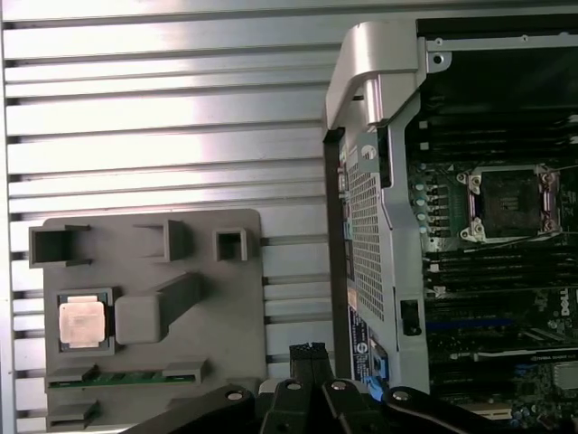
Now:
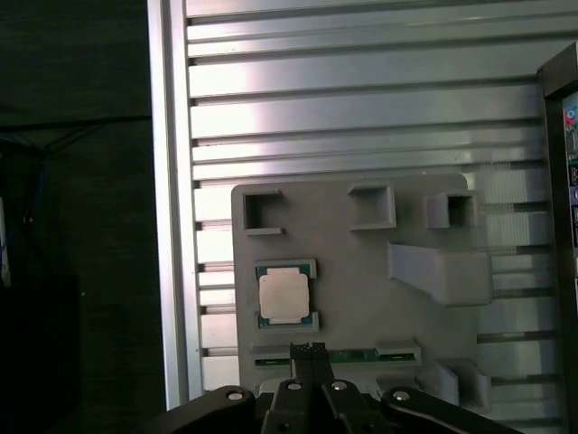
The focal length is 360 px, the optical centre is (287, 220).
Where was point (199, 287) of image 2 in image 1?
[13, 314]
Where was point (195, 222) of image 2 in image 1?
[11, 253]
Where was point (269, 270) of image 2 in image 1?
[70, 299]
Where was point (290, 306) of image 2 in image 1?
[87, 332]
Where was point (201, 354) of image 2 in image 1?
[15, 376]
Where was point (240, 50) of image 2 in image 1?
[57, 92]
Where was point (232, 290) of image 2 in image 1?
[43, 316]
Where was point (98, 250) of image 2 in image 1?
hidden
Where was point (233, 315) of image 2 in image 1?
[43, 339]
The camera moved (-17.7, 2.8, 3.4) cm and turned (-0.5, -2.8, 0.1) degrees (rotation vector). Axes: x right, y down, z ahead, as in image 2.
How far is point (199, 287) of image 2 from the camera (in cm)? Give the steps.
Match in image 1: (13, 314)
Lens distortion: small
Without the rotation = (13, 314) rotated by (0.5, 2.8, -0.1) degrees = (41, 308)
Parallax in x = 41 - 199 = -158 px
Pixels from centre = 41 - 287 = -246 px
Depth = (focal length * move right - pixels from centre * move ahead) / parallax = (360 * (-17.7) - (-246) * 3.4) / (-158) = (-6372 - (-836.4)) / (-158) = -5535.6 / (-158) = 35.0 cm
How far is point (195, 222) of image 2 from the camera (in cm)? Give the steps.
Match in image 1: (11, 253)
Lens distortion: small
Without the rotation = (11, 253) rotated by (0.5, 2.8, -0.1) degrees = (38, 249)
Parallax in x = 38 - 195 = -157 px
Pixels from centre = 38 - 287 = -249 px
Depth = (focal length * move right - pixels from centre * move ahead) / parallax = (360 * (-17.7) - (-249) * 3.4) / (-157) = (-6372 - (-846.6)) / (-157) = -5525.4 / (-157) = 35.2 cm
